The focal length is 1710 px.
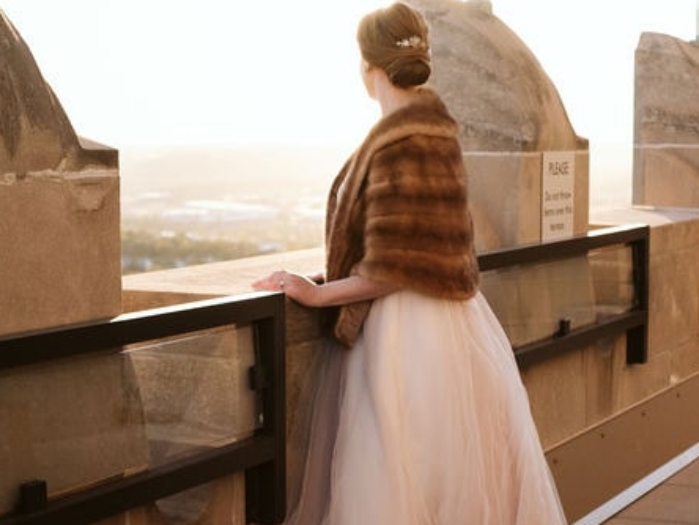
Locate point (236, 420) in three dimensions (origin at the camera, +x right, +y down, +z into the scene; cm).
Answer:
(-28, 39, 426)

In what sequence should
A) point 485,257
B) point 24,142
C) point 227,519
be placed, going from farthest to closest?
point 485,257 → point 227,519 → point 24,142

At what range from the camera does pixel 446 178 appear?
4456mm

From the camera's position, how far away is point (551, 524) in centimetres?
462

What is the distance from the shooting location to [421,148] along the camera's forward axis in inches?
173

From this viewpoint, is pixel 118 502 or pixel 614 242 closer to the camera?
pixel 118 502

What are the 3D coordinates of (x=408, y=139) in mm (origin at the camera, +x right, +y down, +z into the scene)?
(152, -314, 4391)

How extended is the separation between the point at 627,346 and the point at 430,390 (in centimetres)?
331

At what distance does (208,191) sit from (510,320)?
119 centimetres

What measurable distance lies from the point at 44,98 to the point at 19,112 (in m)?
0.12

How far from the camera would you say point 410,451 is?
14.5 feet

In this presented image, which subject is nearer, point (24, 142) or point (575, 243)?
point (24, 142)

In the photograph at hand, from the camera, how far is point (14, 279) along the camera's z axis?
11.5 feet

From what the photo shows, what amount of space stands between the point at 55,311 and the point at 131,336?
0.19 metres

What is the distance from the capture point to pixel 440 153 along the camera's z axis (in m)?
4.43

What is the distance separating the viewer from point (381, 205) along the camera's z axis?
441 centimetres

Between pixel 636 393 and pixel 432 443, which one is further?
pixel 636 393

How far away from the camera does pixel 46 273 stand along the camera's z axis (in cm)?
360

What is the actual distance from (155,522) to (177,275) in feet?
4.82

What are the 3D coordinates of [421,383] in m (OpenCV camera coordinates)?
(0.19, 0.32, 4.45)

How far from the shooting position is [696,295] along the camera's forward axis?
8571mm

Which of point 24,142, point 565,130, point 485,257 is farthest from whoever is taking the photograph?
point 565,130

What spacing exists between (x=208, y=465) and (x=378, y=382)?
1.85ft
